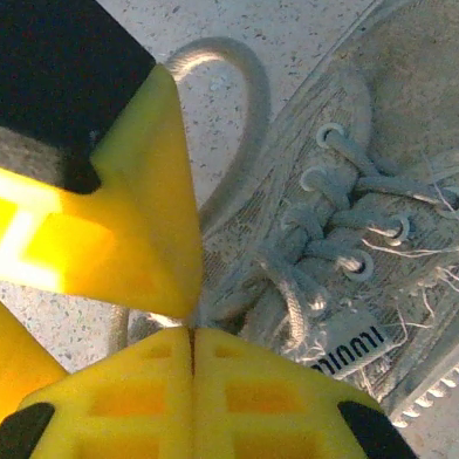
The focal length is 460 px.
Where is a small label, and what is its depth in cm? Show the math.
Pixel: (356, 338)
Endpoints: (312, 362), (378, 323)
Span in the image = sqrt((378 - 312)^2 + (362 - 323)^2) = 77 px
Real span: about 2.0 cm
Depth = focal length * real span / span in the image = 460 * 2.0 / 77 = 11.9 cm
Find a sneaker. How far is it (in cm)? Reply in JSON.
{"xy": [388, 253], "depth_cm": 12.3}
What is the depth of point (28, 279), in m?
0.07
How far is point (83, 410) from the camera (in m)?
0.06
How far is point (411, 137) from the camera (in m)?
0.15
